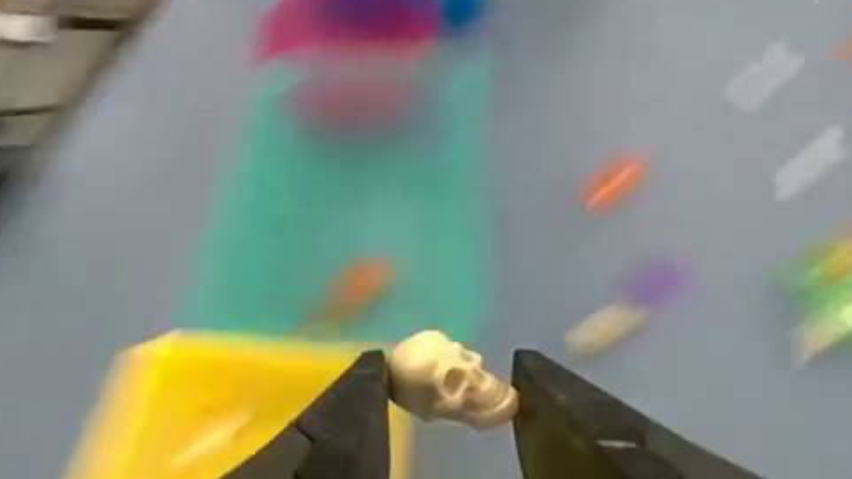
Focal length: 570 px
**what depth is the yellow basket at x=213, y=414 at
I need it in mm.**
Maybe 279 millimeters.

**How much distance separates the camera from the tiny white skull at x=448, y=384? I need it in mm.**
102 millimeters, roughly.

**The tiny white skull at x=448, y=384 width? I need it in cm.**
That'd be about 1.4 centimeters.

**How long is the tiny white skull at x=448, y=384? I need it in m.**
Probably 0.024 meters.

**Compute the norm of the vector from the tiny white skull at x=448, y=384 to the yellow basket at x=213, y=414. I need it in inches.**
The distance is about 8.1 inches.

